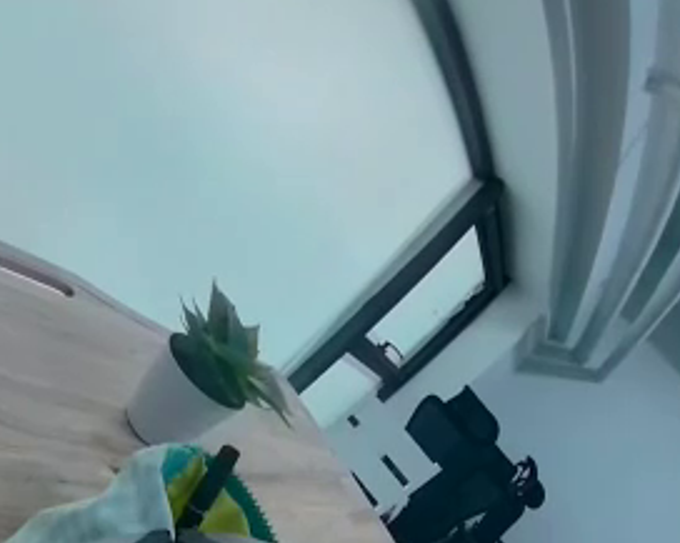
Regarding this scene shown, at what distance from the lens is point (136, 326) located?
50.6 cm

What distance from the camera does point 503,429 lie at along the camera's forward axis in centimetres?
288.3

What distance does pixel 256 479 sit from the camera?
1.474 ft

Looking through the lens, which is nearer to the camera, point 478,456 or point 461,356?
point 478,456

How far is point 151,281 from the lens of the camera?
3.154 ft

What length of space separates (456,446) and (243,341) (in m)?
1.767

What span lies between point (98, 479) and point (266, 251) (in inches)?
38.85

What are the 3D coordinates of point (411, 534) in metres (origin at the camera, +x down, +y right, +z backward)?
(1.263, 0.460, -1.732)

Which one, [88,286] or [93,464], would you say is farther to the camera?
[88,286]

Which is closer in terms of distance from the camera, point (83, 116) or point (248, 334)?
point (248, 334)

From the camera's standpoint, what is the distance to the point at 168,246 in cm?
94.4

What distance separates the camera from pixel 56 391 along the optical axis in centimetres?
26.6

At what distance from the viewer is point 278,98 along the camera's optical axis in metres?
0.940

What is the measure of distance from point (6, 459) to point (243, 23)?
0.918 meters

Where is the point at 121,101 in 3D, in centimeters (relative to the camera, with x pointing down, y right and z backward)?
(-37.9, -41.2, -68.3)

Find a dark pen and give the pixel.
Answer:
(213,476)

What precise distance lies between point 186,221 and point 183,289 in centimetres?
22.5

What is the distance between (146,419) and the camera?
31.8 centimetres
